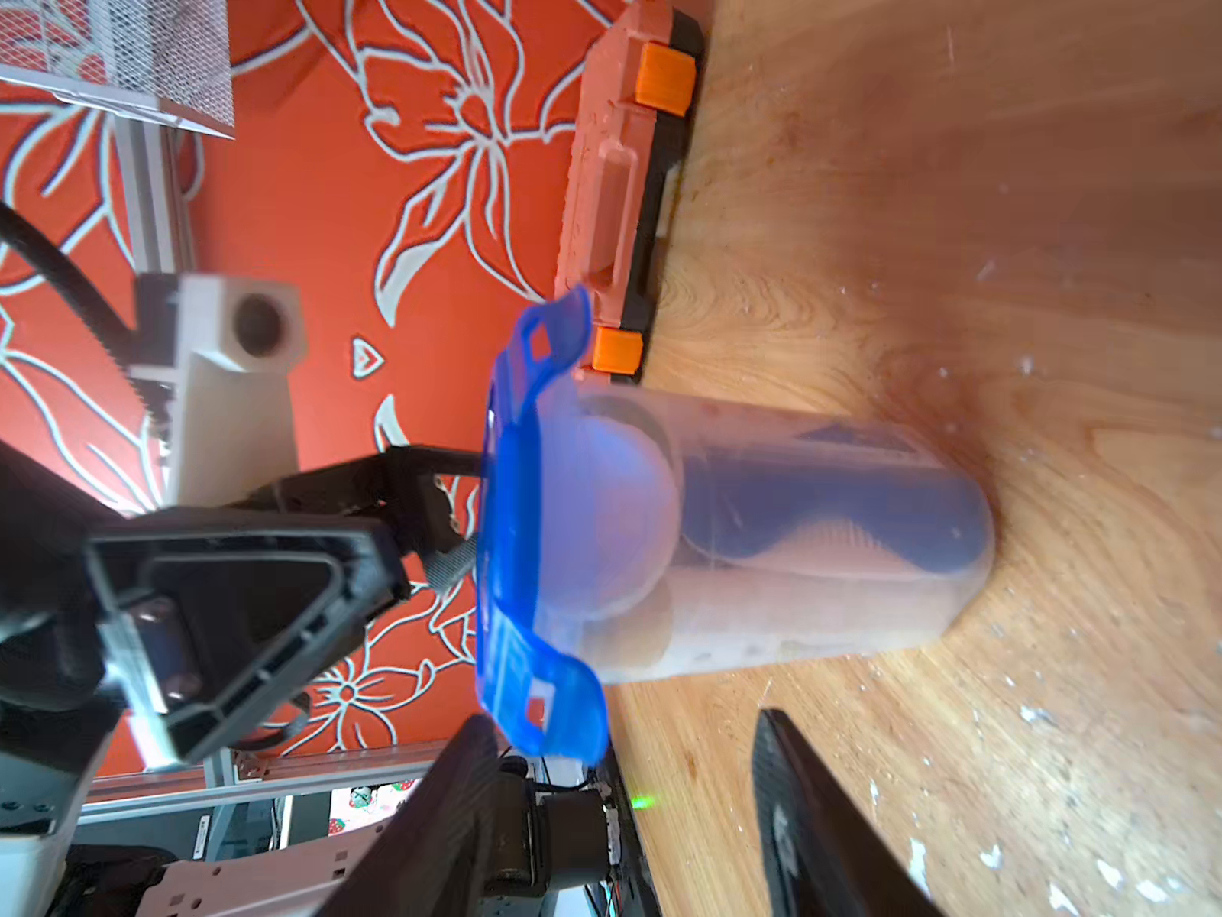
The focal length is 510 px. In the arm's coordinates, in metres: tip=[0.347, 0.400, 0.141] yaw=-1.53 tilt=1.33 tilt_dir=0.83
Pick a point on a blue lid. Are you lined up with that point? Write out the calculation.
Blue lid: pixel (518, 660)
Going straight down, the gripper lands at: (1075, 708)
Gap right in the image ≈ -0.012 m
Gap up in the image ≈ 0.012 m
Image right, in the arm's axes = (cos(yaw), sin(yaw)) = (cos(-1.53), sin(-1.53)) = (0.041, -0.999)
Image up, in the arm's axes = (-sin(yaw), cos(yaw)) = (0.999, 0.041)
Move = gap right × image right + gap up × image up = -0.012 × (0.041, -0.999) + 0.012 × (0.999, 0.041) = (0.011, 0.012) m
New position = tip + move = (0.347, 0.400) + (0.011, 0.012) = (0.358, 0.412) m
Length of the move = √(0.011² + 0.012²) = 0.016 m
Lined up (within 0.02 m)? 0.016 < 0.02, so yes
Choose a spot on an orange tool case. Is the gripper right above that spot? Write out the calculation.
Orange tool case: pixel (640, 71)
Going straight down, the gripper lands at: (1075, 708)
Gap right in the image ≈ -0.160 m
Gap up in the image ≈ 0.366 m
Image right, in the arm's axes = (cos(yaw), sin(yaw)) = (cos(-1.53), sin(-1.53)) = (0.041, -0.999)
Image up, in the arm's axes = (-sin(yaw), cos(yaw)) = (0.999, 0.041)
Move = gap right × image right + gap up × image up = -0.160 × (0.041, -0.999) + 0.366 × (0.999, 0.041) = (0.359, 0.175) m
New position = tip + move = (0.347, 0.400) + (0.359, 0.175) = (0.706, 0.575) m
Length of the move = √(0.359² + 0.175²) = 0.399 m
Lined up (within 0.02 m)? 0.399 ≥ 0.02, so no
